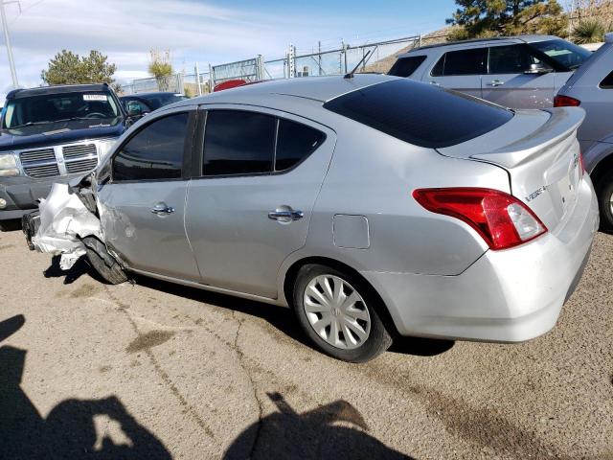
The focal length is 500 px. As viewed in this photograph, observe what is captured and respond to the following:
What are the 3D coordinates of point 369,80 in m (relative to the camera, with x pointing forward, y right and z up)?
(3.45, 0.44, 1.04)

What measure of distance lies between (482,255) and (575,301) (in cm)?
169

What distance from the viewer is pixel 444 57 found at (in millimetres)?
8047

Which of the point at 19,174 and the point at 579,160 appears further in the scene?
the point at 19,174

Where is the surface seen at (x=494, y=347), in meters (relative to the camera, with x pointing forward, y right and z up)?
(3.10, 1.18, -0.73)

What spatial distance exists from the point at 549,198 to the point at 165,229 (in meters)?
2.55

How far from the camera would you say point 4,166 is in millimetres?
6324

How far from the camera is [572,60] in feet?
23.2

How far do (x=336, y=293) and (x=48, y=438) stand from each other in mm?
1759

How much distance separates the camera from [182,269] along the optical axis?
12.3 feet

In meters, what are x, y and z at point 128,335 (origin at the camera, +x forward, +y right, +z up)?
(3.74, -1.34, -0.80)

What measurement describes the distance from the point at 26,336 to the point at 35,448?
1.48 m

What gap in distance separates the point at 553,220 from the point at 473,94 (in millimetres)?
5778

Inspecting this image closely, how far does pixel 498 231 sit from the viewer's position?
225cm

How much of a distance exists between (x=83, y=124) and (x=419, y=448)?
6.72 meters

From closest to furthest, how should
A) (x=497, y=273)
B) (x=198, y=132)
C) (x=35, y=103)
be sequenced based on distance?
(x=497, y=273) → (x=198, y=132) → (x=35, y=103)

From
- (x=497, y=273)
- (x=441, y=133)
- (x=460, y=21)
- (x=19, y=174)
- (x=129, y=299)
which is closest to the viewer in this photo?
(x=497, y=273)

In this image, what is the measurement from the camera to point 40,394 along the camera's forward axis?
3094 millimetres

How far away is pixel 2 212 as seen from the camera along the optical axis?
6.37 m

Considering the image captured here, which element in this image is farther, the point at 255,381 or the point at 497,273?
the point at 255,381

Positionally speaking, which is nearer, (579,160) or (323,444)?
(323,444)

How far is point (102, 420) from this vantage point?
9.21 ft

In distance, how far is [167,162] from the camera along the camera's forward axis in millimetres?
3656
